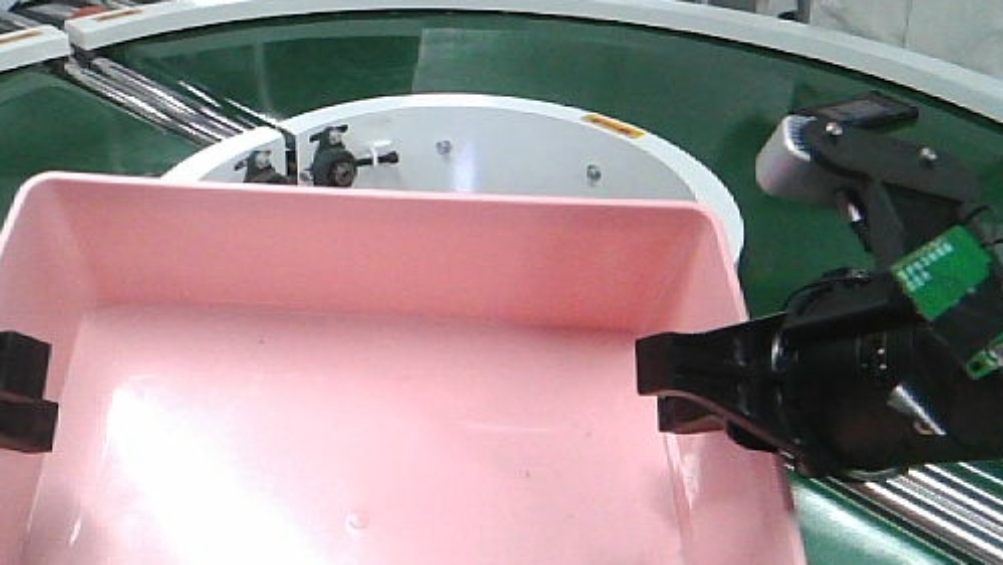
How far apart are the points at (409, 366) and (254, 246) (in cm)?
10.3
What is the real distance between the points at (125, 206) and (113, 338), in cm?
9.0
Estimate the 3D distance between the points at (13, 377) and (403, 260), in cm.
21.4
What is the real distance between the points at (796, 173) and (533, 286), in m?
0.17
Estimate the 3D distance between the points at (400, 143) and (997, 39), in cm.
89.2
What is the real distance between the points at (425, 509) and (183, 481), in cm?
11.4
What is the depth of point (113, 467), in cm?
47.2
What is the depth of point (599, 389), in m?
0.51
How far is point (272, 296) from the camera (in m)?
0.52
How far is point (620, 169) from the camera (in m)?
1.19
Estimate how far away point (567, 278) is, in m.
0.50
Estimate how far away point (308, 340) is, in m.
0.52
